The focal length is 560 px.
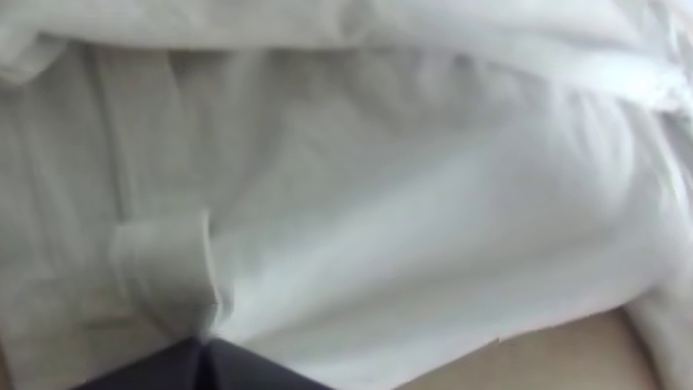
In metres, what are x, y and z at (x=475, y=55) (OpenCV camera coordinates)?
(0.060, -0.061, 0.240)

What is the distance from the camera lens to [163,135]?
0.159 meters

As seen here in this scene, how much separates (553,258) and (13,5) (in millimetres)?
209

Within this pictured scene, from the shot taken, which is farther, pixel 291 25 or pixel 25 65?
pixel 291 25

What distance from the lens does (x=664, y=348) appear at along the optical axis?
0.239 meters

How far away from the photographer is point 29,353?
11.7 cm

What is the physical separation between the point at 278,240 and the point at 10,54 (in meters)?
0.092

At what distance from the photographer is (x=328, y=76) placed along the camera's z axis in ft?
0.647

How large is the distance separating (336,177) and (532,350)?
10.3cm

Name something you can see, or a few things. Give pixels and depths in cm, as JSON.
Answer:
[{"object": "cloth", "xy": [433, 198], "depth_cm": 19.0}]

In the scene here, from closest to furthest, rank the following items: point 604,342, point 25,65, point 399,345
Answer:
1. point 25,65
2. point 399,345
3. point 604,342

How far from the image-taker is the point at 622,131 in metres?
0.288

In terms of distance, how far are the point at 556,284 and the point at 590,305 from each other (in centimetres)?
2.6

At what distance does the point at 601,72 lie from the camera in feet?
0.989

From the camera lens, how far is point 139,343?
0.389ft

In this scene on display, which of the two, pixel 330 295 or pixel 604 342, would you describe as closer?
pixel 330 295

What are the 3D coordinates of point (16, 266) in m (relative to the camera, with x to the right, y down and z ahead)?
(-0.084, 0.019, 0.125)

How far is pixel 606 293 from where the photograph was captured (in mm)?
225
